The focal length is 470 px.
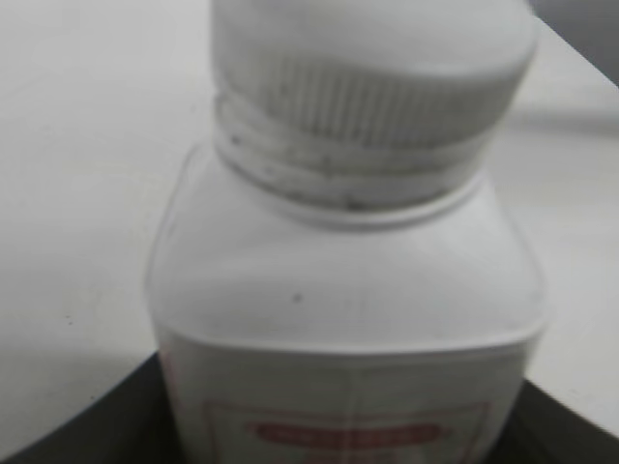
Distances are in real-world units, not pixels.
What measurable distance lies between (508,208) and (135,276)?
0.185m

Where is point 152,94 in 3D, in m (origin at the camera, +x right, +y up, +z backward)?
(-0.108, 0.084, -0.328)

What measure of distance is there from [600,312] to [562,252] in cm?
3.6

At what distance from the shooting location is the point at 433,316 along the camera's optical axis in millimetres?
180

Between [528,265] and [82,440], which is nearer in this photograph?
[82,440]

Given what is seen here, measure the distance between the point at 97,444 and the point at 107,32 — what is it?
43.0cm

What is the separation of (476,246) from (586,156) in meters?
0.134

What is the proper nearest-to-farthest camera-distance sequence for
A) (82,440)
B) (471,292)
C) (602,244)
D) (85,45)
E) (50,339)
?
(82,440)
(50,339)
(471,292)
(602,244)
(85,45)

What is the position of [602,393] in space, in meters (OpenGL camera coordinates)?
(0.101, -0.061, -0.165)

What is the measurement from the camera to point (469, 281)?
198mm

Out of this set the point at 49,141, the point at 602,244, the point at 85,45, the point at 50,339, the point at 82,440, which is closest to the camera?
the point at 82,440

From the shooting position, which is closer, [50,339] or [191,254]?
[50,339]

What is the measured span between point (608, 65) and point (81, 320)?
0.657 m

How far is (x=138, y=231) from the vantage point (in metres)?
0.216

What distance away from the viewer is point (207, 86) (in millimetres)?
345

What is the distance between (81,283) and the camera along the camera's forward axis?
0.189 meters

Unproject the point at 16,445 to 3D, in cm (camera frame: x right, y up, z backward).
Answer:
(-8.5, -6.6, -13.8)

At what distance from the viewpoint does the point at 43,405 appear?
0.489 feet

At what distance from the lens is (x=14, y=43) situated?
1.265ft

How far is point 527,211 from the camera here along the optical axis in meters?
0.248

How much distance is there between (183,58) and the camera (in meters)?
0.383

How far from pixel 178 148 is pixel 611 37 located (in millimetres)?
561

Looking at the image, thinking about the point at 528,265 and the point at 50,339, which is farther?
the point at 528,265
